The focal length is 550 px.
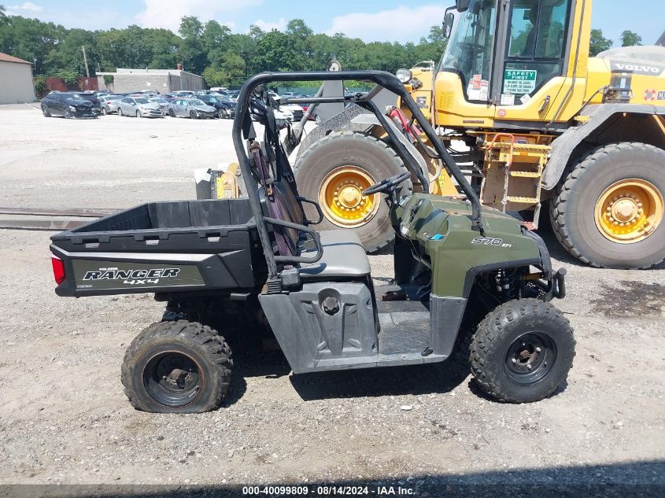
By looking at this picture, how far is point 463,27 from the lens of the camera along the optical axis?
7031 mm

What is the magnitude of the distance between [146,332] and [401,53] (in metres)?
63.9

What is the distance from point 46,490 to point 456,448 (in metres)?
2.34

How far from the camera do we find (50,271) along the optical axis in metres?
6.46

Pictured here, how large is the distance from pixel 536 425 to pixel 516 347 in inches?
19.8

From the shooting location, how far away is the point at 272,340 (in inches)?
160

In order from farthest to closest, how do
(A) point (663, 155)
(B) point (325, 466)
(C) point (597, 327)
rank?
(A) point (663, 155)
(C) point (597, 327)
(B) point (325, 466)

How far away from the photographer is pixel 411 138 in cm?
661

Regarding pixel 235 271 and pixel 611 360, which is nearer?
pixel 235 271

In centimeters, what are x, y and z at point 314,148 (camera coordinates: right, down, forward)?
(-22, -122, 664)

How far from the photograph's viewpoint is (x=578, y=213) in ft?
21.0

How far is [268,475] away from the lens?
3.10 meters

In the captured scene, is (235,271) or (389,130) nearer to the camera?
(235,271)

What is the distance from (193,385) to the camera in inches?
146

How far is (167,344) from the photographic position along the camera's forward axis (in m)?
3.54

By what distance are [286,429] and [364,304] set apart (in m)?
0.95

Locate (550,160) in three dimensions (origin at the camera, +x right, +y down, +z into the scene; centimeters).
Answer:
(255, -104, 642)

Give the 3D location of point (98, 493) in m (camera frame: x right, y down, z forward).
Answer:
(-1.26, 1.32, 2.96)

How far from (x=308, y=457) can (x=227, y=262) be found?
1.29 m

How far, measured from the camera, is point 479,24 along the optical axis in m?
6.84

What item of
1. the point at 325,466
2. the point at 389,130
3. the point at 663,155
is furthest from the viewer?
the point at 663,155

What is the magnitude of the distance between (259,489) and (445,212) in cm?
216

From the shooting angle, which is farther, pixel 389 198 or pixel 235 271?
pixel 389 198
